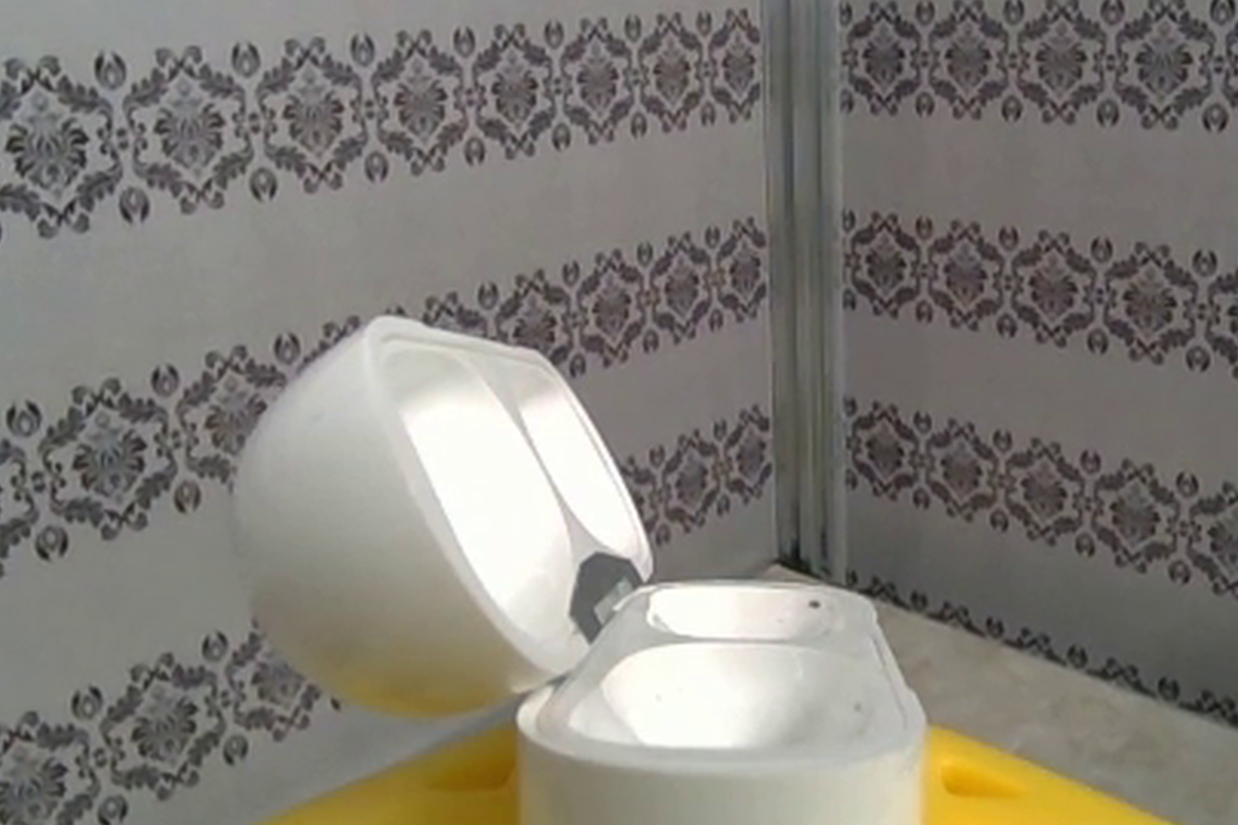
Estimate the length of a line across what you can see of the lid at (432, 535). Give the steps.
Real size ≈ 2.9 cm
Edges: (338, 345), (512, 694)
Apparent size = √((512 - 338)² + (694 - 345)²) = 390 px
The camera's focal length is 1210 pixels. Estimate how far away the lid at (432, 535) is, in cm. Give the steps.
Distance from the camera = focal length × real size / apparent size = 1210 × 2.9 / 390 = 9.0 cm
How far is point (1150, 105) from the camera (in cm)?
65.5
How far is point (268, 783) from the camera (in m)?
0.60
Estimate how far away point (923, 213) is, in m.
0.77
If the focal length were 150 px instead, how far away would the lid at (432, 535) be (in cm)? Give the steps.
Distance from the camera = focal length × real size / apparent size = 150 × 2.9 / 390 = 1.1 cm
